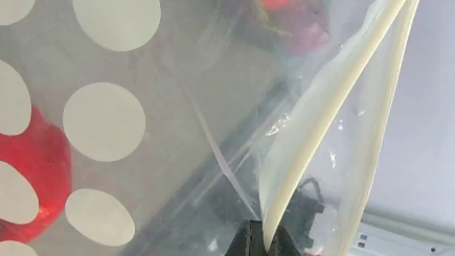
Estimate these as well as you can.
Q: I want to know how far the glossy red pepper at [39, 152] is from the camera.
[A] 13.5 centimeters
[B] 27.3 centimeters
[C] 55.3 centimeters
[D] 6.7 centimeters
A: B
Q: The glossy red pepper at [39, 152], relative to the gripper: left side or right side?
[A] right
[B] left
A: B
